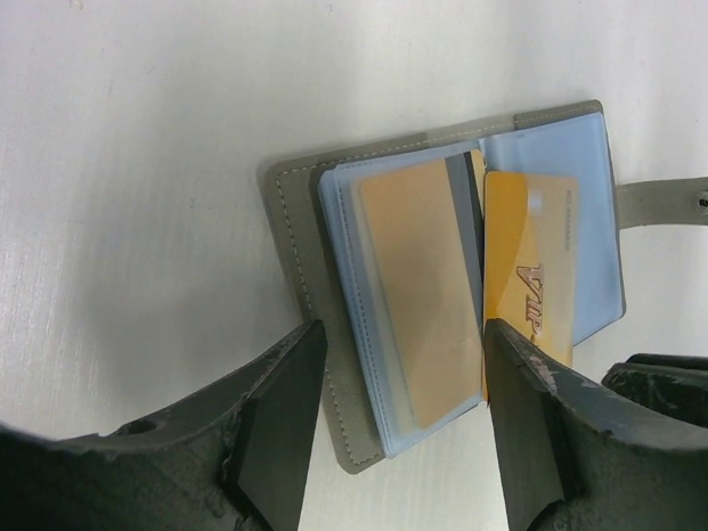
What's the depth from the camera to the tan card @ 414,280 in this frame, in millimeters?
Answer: 164 mm
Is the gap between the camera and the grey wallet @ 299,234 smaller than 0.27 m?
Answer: yes
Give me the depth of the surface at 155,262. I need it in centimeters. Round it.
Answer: 14 cm
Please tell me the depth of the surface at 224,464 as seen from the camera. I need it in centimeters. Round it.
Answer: 7 cm
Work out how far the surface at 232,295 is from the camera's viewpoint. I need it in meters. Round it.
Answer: 0.15 m
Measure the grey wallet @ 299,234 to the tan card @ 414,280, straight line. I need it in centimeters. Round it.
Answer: 4 cm
